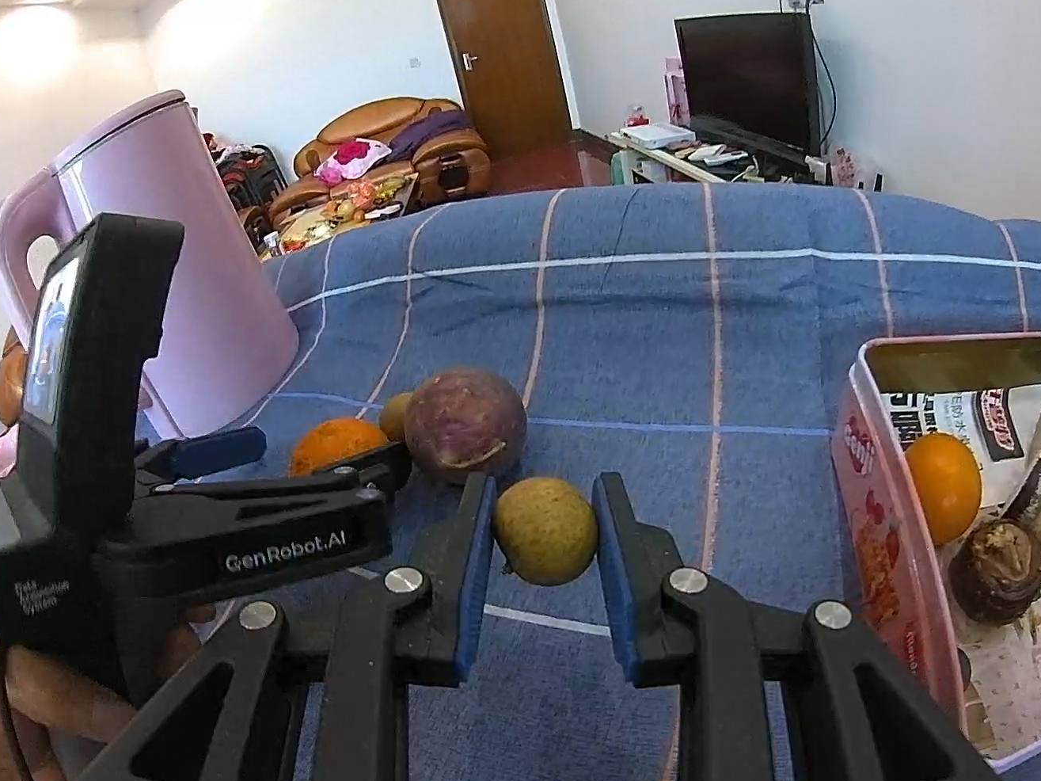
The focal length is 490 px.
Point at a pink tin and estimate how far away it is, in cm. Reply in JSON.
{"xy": [863, 497], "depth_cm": 13.2}
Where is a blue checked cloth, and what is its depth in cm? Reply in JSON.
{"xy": [693, 323], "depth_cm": 22.6}
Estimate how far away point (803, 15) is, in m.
0.958
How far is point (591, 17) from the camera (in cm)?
279.0
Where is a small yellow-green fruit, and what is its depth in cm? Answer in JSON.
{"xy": [546, 531], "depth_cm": 10.1}
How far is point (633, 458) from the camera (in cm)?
19.2
